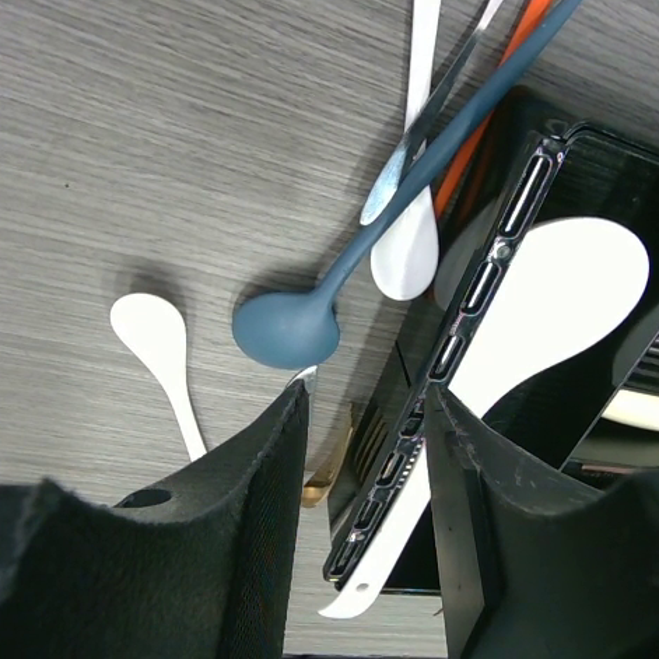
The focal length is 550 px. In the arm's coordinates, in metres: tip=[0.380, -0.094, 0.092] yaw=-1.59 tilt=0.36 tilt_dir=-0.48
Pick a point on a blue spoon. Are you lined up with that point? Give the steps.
Blue spoon: pixel (287, 330)
Spot straight below the gripper: (343, 282)
Offset right in the picture ≈ -0.022 m
Offset up in the picture ≈ -0.019 m
Picture right, in the arm's axes = (cos(yaw), sin(yaw)) = (cos(-1.59), sin(-1.59)) = (-0.019, -1.000)
Picture up, in the arm's axes = (-sin(yaw), cos(yaw)) = (1.000, -0.019)
Move = offset right · picture right + offset up · picture up = -0.022 · (-0.019, -1.000) + (-0.019) · (1.000, -0.019) = (-0.019, 0.022) m
New position = tip + move = (0.380, -0.094) + (-0.019, 0.022) = (0.361, -0.072) m
Length of the move = √((-0.019)² + 0.022²) = 0.029 m
Lined up (within 0.02 m)? 0.029 ≥ 0.02, so no
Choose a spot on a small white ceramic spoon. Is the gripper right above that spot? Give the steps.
Small white ceramic spoon: pixel (147, 322)
Spot straight below the gripper: (343, 282)
Offset right in the picture ≈ -0.073 m
Offset up in the picture ≈ -0.012 m
Picture right, in the arm's axes = (cos(yaw), sin(yaw)) = (cos(-1.59), sin(-1.59)) = (-0.019, -1.000)
Picture up, in the arm's axes = (-sin(yaw), cos(yaw)) = (1.000, -0.019)
Move = offset right · picture right + offset up · picture up = -0.073 · (-0.019, -1.000) + (-0.012) · (1.000, -0.019) = (-0.011, 0.073) m
New position = tip + move = (0.380, -0.094) + (-0.011, 0.073) = (0.369, -0.021) m
Length of the move = √((-0.011)² + 0.073²) = 0.074 m
Lined up (within 0.02 m)? 0.074 ≥ 0.02, so no
